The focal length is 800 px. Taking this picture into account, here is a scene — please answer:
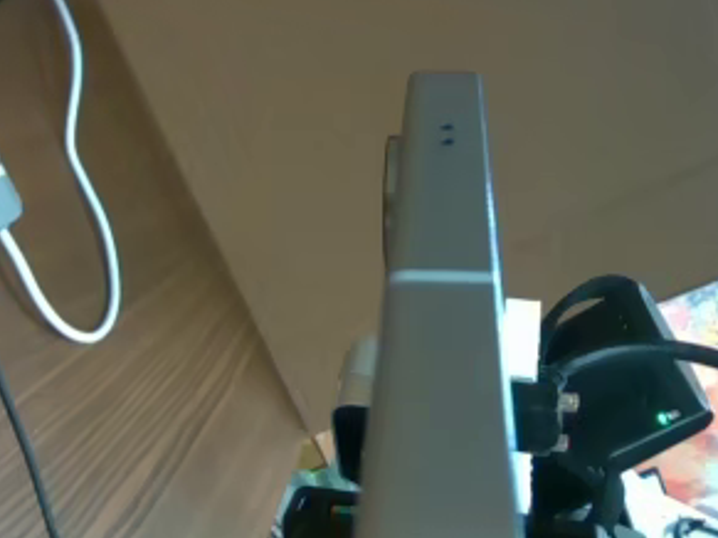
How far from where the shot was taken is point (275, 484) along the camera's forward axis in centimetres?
90.7

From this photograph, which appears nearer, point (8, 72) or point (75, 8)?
point (8, 72)

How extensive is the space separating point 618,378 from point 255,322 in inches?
31.04

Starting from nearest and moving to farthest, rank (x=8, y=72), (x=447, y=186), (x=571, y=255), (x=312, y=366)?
1. (x=447, y=186)
2. (x=8, y=72)
3. (x=571, y=255)
4. (x=312, y=366)

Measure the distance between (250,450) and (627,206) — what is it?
0.52m

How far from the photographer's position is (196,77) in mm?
957

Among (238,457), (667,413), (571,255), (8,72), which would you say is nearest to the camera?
(667,413)

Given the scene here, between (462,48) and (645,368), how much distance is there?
69.2 cm

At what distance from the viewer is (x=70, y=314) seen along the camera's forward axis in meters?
0.66

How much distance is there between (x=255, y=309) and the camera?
3.394ft

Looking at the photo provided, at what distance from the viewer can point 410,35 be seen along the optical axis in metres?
0.91

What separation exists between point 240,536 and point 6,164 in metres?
0.40

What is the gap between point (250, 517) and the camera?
2.680 feet

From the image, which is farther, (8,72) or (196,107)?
(196,107)

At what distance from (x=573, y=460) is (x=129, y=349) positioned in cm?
51.8

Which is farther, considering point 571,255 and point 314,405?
point 314,405

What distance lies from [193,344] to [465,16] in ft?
1.52

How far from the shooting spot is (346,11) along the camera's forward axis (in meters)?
0.92

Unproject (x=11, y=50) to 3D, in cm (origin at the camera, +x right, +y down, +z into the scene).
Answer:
(-29.9, -18.8, 73.3)

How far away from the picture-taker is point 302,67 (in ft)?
3.09

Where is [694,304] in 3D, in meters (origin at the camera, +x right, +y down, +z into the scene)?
(1.036, 0.110, 2.382)

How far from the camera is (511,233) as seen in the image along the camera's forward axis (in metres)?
0.96

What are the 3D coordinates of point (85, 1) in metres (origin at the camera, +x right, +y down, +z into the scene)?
(-0.293, -0.287, 0.911)
